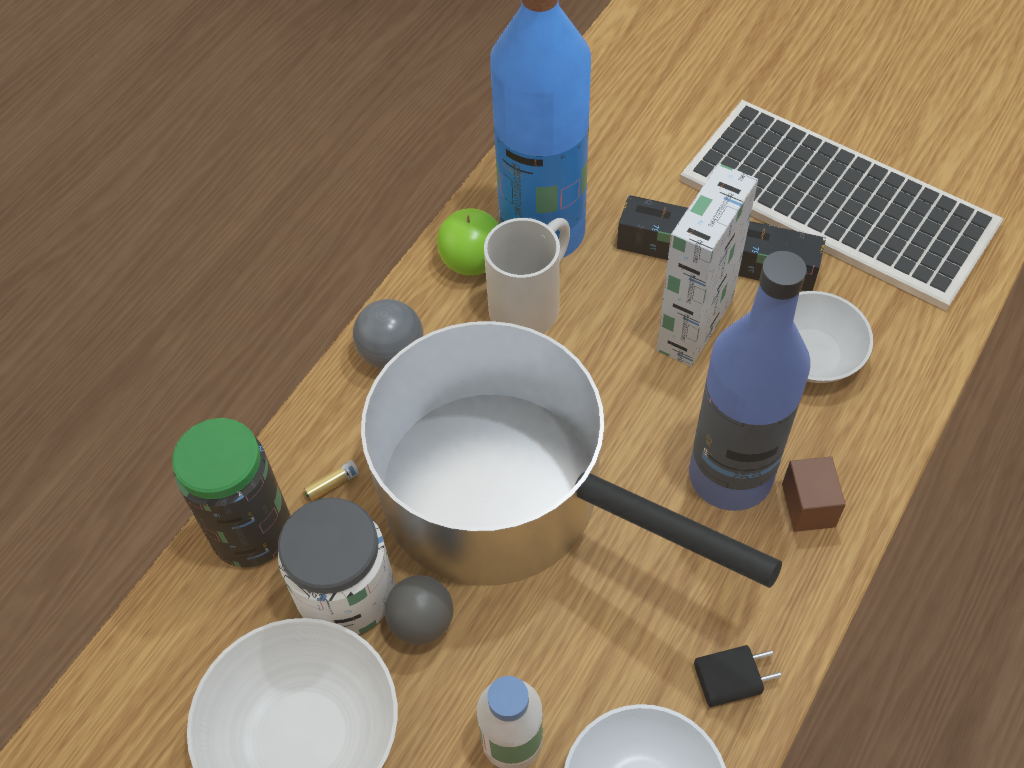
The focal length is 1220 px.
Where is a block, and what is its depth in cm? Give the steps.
Position in the image: (813, 494)
Edges: (804, 459), (822, 528)
Size in the image = sqrt((822 - 804)^2 + (528 - 459)^2) = 71 px
Real size: about 6.2 cm
Depth = focal length * real size / size in the image = 1220 * 6.2 / 71 = 106.5 cm
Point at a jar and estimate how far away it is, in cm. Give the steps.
Position in the image: (231, 491)
Edges: (192, 512), (272, 472)
Size in the image = sqrt((272 - 192)^2 + (512 - 472)^2) = 89 px
Real size: about 7.0 cm
Depth = focal length * real size / size in the image = 1220 * 7.0 / 89 = 96.0 cm
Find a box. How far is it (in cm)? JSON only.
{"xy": [705, 263], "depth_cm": 103.3}
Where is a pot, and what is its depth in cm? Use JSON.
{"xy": [505, 459], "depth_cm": 111.4}
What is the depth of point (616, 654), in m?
1.02
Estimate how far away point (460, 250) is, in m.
1.19
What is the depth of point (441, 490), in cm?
109.9
